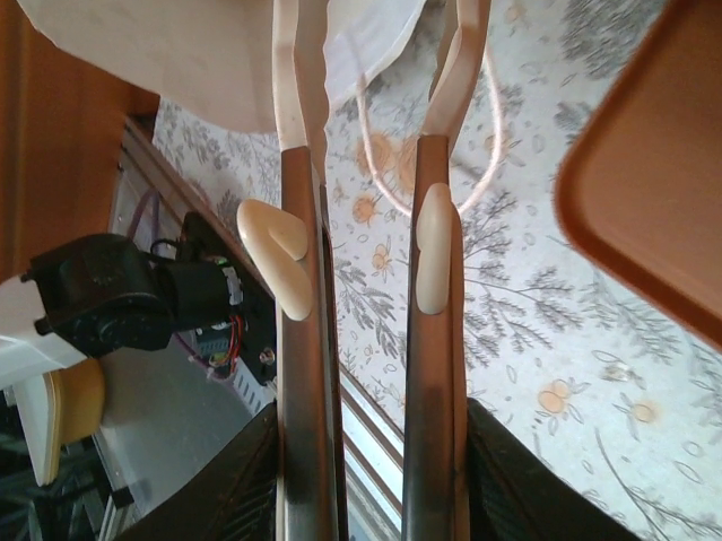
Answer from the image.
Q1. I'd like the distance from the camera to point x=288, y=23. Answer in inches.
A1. Around 3.7 in.

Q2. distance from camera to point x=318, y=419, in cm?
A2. Around 7.7 cm.

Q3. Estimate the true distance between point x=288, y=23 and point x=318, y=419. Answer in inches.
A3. Around 3.2 in.

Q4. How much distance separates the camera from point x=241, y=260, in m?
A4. Around 0.408 m.

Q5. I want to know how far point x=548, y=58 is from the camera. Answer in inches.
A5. Around 8.6 in.

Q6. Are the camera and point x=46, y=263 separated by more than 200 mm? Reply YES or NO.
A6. YES.

